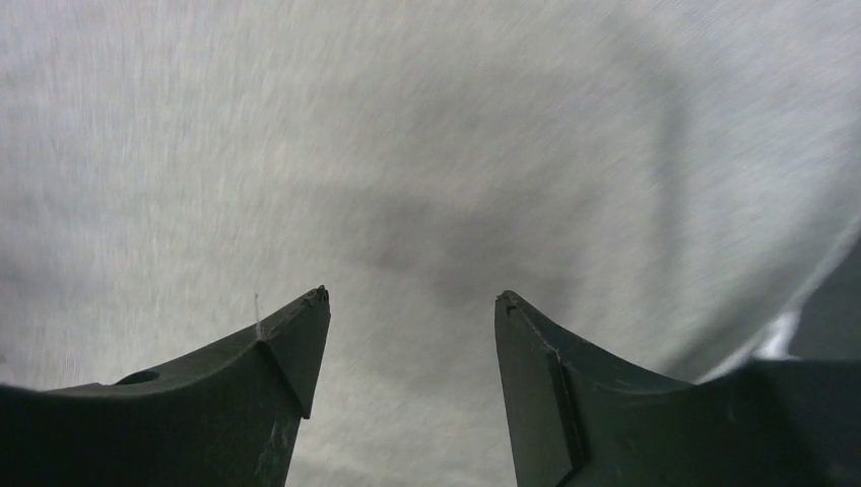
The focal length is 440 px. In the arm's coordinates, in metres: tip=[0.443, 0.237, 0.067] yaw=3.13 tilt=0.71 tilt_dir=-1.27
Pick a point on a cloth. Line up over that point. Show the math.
Cloth: pixel (425, 154)
Where the gripper would land: (440, 265)
Error right in the image ≈ -0.006 m
Error up in the image ≈ 0.048 m
Image right, in the arm's axes = (cos(yaw), sin(yaw)) = (cos(3.13), sin(3.13)) = (-1.000, 0.012)
Image up, in the arm's axes = (-sin(yaw), cos(yaw)) = (-0.012, -1.000)
Move = error right × image right + error up × image up = -0.006 × (-1.000, 0.012) + 0.048 × (-0.012, -1.000) = (0.005, -0.048) m
Goal = tip + move = (0.443, 0.237) + (0.005, -0.048) = (0.448, 0.189) m
Distance to move = √(0.005² + (-0.048)²) = 0.048 m
Lined up already (within 0.02 m)? 0.048 ≥ 0.02, so no
